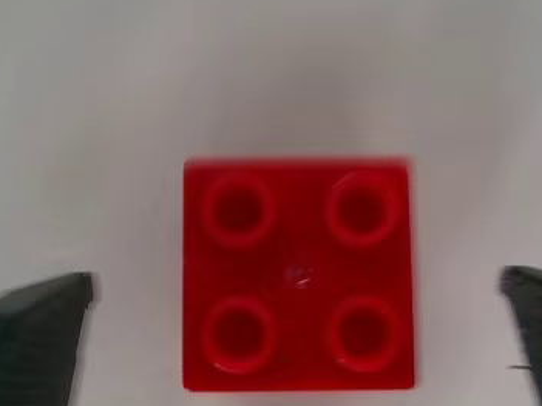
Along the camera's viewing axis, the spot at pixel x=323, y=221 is 103 millimetres out.
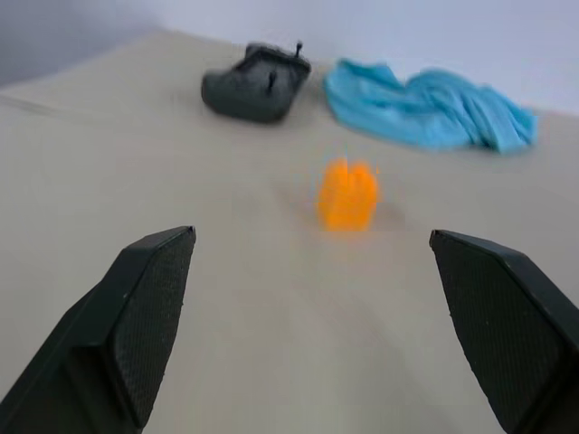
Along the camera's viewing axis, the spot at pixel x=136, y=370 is 64 millimetres out.
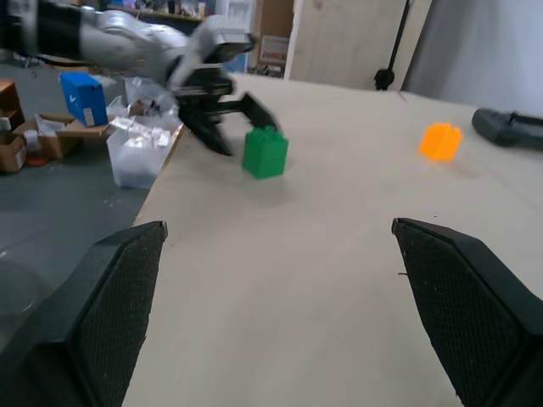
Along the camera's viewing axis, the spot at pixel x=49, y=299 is 61 millimetres out.
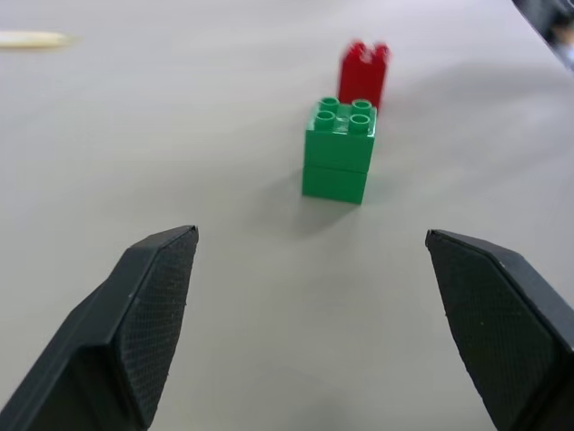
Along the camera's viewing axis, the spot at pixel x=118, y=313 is 60 millimetres out.
